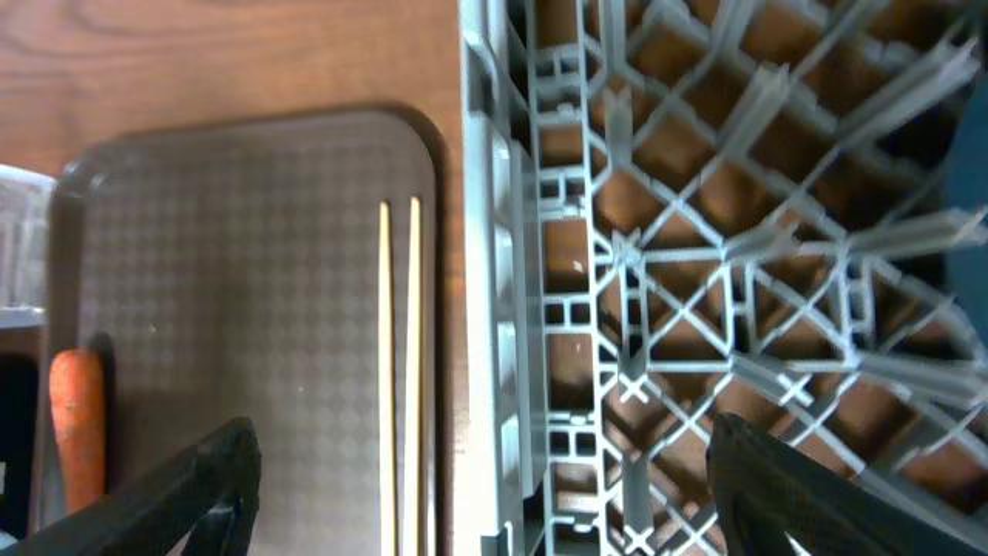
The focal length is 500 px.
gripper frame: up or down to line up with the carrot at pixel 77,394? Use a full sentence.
In the gripper frame, pointing straight at the carrot at pixel 77,394 requires the gripper to move down.
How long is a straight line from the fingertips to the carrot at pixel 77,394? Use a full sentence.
Right now, the carrot at pixel 77,394 is 37.0 cm from the gripper tips.
